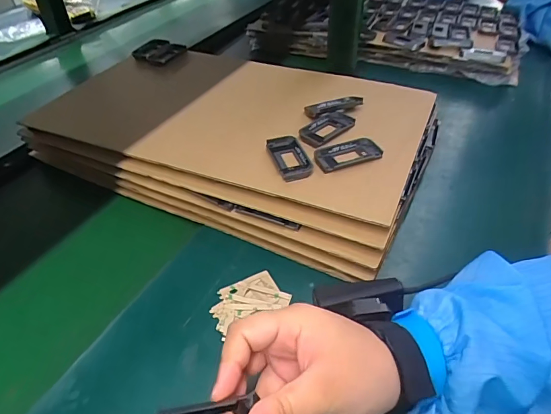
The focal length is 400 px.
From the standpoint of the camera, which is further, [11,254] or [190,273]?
[11,254]

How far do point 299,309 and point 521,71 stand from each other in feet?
2.264

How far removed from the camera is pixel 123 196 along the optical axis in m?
0.523

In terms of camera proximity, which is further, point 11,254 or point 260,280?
point 11,254

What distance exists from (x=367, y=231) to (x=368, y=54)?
1.580 ft

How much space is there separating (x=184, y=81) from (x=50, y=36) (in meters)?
0.526

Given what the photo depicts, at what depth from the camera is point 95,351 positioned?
35.3cm

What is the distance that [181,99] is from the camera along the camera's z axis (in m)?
0.663

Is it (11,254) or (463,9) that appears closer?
(11,254)

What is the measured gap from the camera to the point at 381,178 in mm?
652

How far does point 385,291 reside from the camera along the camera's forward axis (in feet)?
1.033

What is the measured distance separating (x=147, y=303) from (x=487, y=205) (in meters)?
0.442

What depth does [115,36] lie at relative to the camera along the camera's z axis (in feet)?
3.791

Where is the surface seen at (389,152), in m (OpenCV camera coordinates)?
(0.176, -0.084, 0.619)

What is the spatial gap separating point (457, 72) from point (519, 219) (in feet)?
0.983

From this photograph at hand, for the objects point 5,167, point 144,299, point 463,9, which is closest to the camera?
point 144,299

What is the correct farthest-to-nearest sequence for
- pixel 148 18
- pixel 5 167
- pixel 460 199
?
1. pixel 148 18
2. pixel 5 167
3. pixel 460 199

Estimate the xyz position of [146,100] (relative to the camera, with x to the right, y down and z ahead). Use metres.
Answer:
(-0.214, -0.176, 0.671)

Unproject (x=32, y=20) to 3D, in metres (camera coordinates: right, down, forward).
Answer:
(-0.683, -0.524, 1.140)

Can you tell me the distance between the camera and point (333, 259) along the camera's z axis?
402 mm

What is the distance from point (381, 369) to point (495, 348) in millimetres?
79

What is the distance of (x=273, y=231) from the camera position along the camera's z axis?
42.5cm

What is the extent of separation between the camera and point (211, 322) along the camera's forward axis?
0.376m
